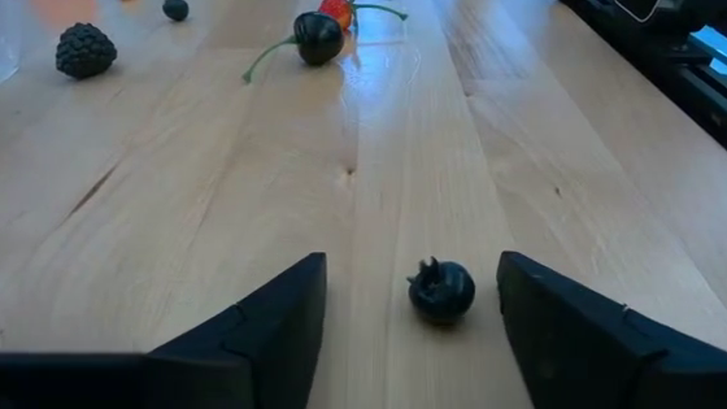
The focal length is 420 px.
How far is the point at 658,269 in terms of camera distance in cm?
12.1

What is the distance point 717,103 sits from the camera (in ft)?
0.595

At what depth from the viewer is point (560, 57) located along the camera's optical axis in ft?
0.758

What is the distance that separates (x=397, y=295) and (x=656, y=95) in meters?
0.177

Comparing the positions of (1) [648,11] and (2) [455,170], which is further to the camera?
(1) [648,11]

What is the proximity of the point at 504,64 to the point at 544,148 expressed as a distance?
80mm

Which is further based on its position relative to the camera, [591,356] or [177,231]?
[177,231]

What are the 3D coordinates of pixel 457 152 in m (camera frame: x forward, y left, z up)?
(0.164, -0.037, 0.020)

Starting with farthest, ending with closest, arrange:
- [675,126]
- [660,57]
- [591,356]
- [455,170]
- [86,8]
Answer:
[86,8] > [660,57] > [675,126] > [455,170] > [591,356]

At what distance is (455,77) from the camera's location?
213 millimetres

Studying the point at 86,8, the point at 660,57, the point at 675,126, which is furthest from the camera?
the point at 86,8

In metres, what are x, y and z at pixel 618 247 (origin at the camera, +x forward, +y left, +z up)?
(0.127, -0.078, -0.013)

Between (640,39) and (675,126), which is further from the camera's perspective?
(640,39)

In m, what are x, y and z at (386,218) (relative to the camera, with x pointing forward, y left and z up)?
(0.136, -0.007, -0.005)

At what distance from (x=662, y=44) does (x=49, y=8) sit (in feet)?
1.296

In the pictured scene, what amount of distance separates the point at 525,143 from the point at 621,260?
0.062m

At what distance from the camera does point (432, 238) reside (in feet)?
0.424

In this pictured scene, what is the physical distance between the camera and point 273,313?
0.244 feet

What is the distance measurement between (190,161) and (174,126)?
29 millimetres

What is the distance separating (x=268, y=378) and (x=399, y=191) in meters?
0.088

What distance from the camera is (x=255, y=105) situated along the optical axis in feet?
0.628

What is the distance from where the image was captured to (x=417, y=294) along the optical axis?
4.23 inches

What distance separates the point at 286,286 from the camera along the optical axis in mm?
86
